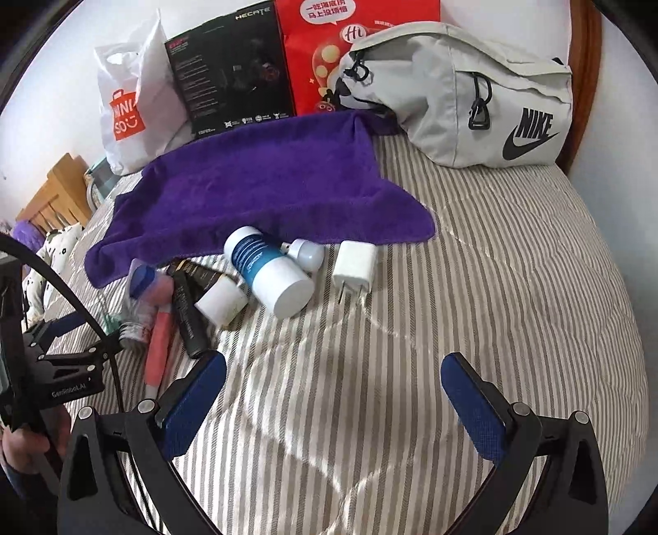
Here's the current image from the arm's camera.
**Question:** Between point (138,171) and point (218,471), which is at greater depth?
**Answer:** point (138,171)

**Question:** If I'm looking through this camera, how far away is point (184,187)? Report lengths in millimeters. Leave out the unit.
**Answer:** 296

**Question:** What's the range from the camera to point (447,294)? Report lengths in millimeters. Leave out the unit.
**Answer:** 179

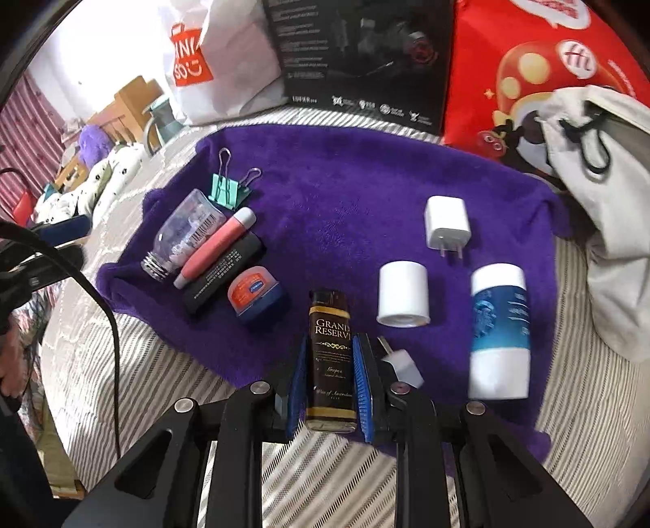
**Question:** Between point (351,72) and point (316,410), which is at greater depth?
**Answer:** point (351,72)

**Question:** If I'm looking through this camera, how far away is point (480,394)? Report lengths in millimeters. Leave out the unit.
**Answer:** 99

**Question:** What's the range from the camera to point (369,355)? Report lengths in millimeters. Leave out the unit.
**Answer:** 101

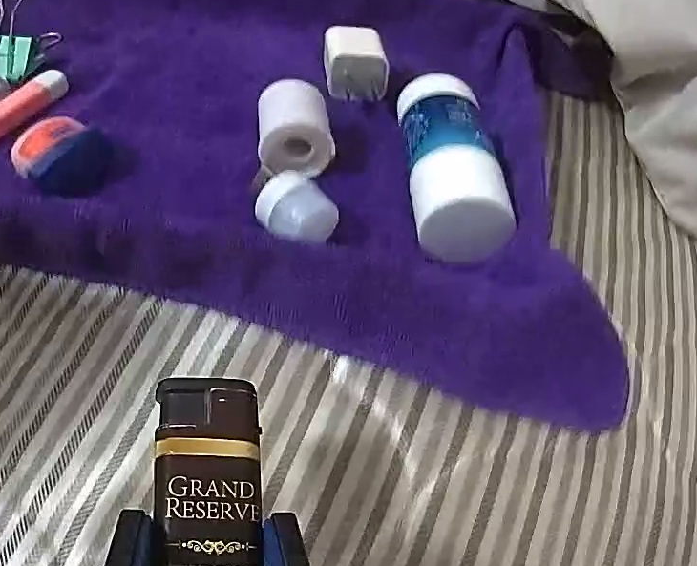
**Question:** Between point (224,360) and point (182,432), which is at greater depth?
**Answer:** point (224,360)

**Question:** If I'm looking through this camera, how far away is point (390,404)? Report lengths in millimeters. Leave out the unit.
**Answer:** 186

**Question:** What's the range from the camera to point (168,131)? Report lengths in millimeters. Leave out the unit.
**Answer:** 251

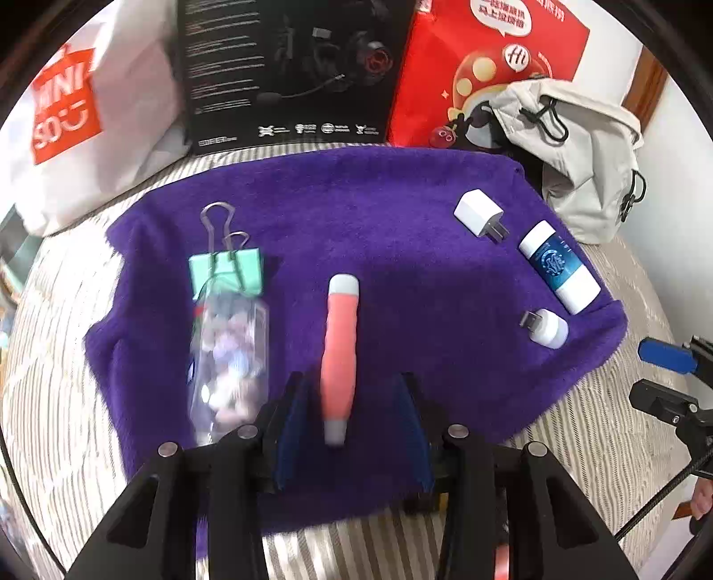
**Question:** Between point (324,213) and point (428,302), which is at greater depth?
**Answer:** point (324,213)

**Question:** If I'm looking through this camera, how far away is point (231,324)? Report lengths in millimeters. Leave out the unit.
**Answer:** 110

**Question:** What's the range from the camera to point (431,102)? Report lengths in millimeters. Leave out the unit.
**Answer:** 209

